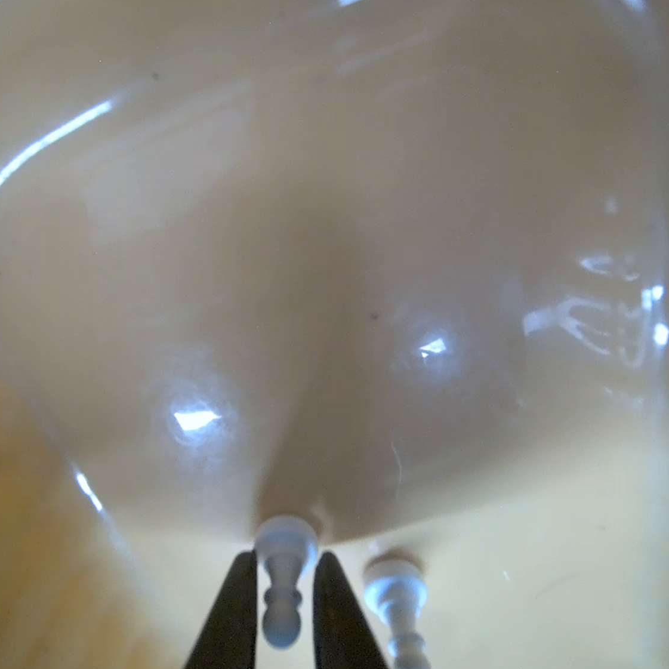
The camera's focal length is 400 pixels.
If I want the fingers aimed exactly at the white pawn located at (286,536), how do I shift them without going forward, in cm?
-> right: 0.0 cm; up: 0.6 cm
how far do I still have to push forward to be even with the white pawn located at (286,536)
Measure in cm.
-> 0.5 cm
